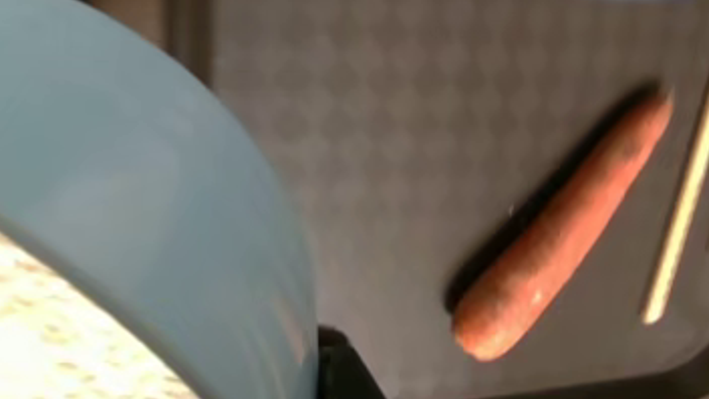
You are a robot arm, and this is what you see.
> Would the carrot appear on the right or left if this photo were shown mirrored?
left
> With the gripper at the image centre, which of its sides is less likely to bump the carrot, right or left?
left
